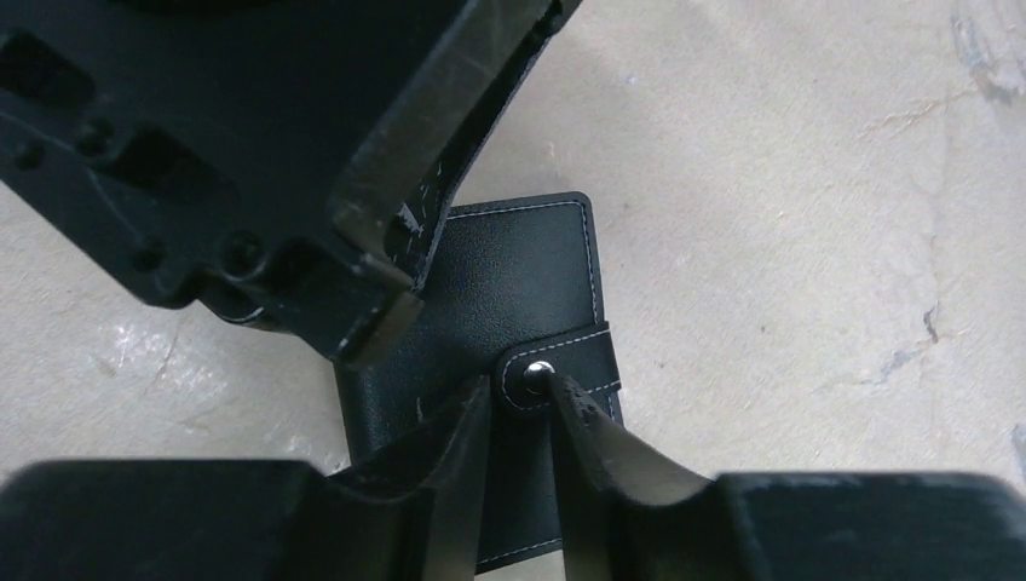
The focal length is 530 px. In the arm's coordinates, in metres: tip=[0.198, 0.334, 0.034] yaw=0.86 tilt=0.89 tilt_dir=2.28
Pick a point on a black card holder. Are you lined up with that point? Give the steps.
Black card holder: pixel (511, 293)
Where the gripper would land if lowered straight down: (516, 390)
Error right in the image ≈ -0.001 m
Error up in the image ≈ 0.028 m
Image right, in the arm's axes = (cos(yaw), sin(yaw)) = (cos(0.86), sin(0.86)) = (0.652, 0.758)
Image up, in the arm's axes = (-sin(yaw), cos(yaw)) = (-0.758, 0.652)
Move = error right × image right + error up × image up = -0.001 × (0.652, 0.758) + 0.028 × (-0.758, 0.652) = (-0.022, 0.017) m
Target = tip + move = (0.198, 0.334) + (-0.022, 0.017) = (0.176, 0.351) m
Distance to move = √((-0.022)² + 0.017²) = 0.028 m
Lined up (within 0.02 m)? 0.028 ≥ 0.02, so no
